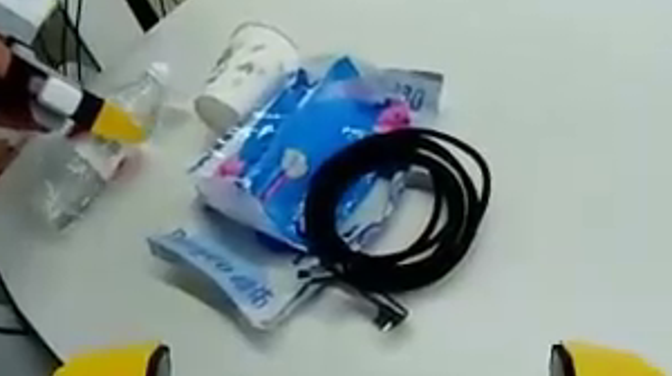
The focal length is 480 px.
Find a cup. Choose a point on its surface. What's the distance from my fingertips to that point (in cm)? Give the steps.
Where the fingertips would meet: at (386, 332), depth ≈ 12.8 cm
Cup: at (258, 57), depth ≈ 36.8 cm
Forward = object depth - fingertip depth = 36.8 - 12.8 = 24.0 cm
Right of the fingertips ≈ -8.1 cm
Down from the fingertips ≈ -12.0 cm
Total distance = √(forward² + right² + down²) = √(24.0² + (-8.1)² + (-12.0)²) = 28.0 cm
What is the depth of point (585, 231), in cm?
24.4
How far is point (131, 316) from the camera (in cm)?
28.1
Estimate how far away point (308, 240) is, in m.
0.270
